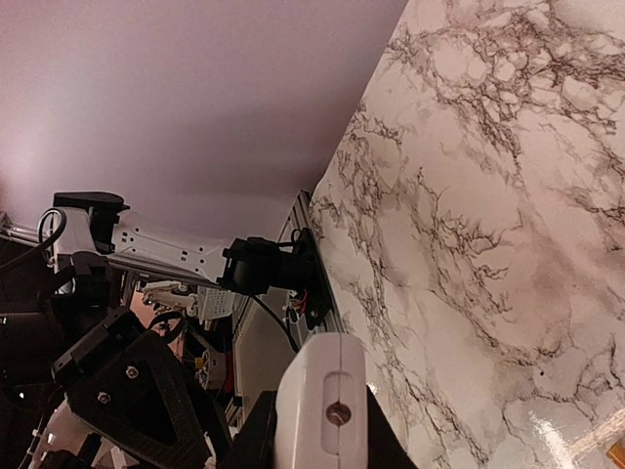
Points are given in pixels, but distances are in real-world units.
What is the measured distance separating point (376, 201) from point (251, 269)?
209mm

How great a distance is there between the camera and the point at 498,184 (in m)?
0.256

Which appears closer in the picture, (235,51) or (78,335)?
(78,335)

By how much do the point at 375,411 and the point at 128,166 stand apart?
2.265 ft

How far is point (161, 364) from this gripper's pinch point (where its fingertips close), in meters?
0.092

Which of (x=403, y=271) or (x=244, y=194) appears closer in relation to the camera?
(x=403, y=271)

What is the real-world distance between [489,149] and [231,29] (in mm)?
464

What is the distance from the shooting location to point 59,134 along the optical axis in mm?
544

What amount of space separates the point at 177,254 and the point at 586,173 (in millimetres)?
505

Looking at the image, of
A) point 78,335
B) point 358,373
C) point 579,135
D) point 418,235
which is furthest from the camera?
point 418,235

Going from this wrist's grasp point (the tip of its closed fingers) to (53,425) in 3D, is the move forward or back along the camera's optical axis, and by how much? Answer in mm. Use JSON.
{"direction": "forward", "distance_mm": 45}

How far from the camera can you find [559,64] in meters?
0.201

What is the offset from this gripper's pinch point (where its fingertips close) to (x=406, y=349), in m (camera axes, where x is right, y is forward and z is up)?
(0.101, 0.224, -0.068)

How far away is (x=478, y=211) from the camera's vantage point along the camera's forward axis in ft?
0.898

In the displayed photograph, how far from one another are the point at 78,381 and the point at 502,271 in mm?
298

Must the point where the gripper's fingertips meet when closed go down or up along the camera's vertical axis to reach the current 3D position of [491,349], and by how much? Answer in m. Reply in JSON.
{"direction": "down", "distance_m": 0.041}

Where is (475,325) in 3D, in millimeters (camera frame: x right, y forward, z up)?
(141, 248, -78)

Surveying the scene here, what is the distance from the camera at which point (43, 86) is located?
47.7 centimetres

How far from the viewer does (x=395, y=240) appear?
38.2 centimetres

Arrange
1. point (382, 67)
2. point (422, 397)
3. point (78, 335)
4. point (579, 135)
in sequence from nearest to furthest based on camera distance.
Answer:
1. point (579, 135)
2. point (78, 335)
3. point (422, 397)
4. point (382, 67)

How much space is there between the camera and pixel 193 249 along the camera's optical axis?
487mm

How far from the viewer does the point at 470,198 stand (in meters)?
0.286

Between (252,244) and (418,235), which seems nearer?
(418,235)

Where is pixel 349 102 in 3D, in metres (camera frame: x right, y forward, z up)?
(0.085, 0.611, 0.249)

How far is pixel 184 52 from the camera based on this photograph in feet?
1.673

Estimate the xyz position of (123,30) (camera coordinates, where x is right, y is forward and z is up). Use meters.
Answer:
(-0.321, 0.462, 0.355)

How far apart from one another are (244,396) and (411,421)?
62.0 cm
